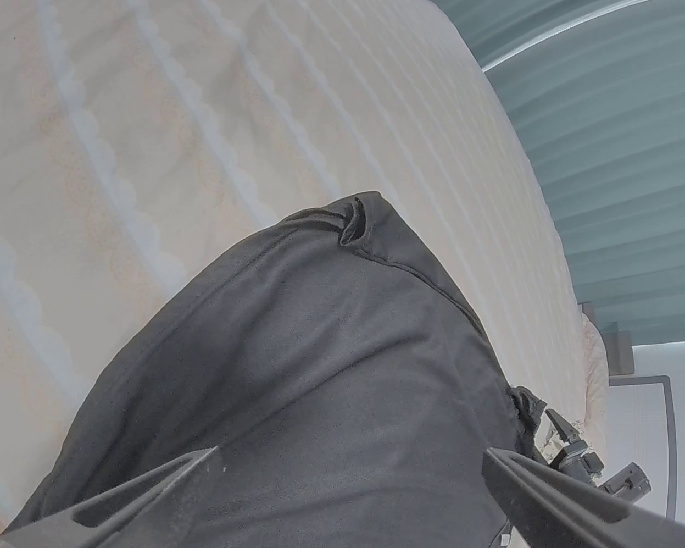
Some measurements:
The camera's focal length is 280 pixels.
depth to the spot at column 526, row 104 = 44 inches.
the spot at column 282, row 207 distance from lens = 8 inches.
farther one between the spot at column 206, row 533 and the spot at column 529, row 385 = The spot at column 529, row 385.
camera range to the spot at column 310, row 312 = 8 inches.
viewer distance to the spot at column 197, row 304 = 6 inches.
